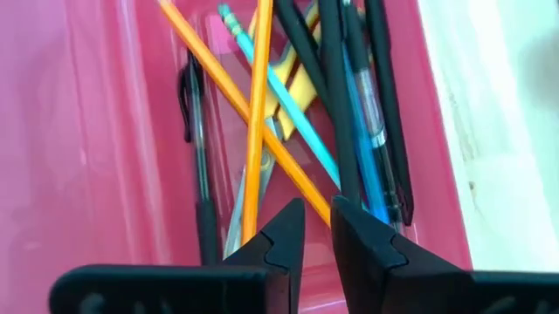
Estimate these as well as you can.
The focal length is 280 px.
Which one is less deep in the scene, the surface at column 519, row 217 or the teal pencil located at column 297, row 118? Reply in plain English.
The teal pencil located at column 297, row 118, I think.
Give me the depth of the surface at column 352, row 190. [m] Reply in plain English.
About 0.139 m.
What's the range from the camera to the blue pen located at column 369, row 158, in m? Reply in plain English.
Depth: 0.150 m.
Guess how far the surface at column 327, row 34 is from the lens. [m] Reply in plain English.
0.142 m from the camera.
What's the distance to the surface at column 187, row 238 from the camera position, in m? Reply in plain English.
Roughly 0.150 m from the viewpoint.
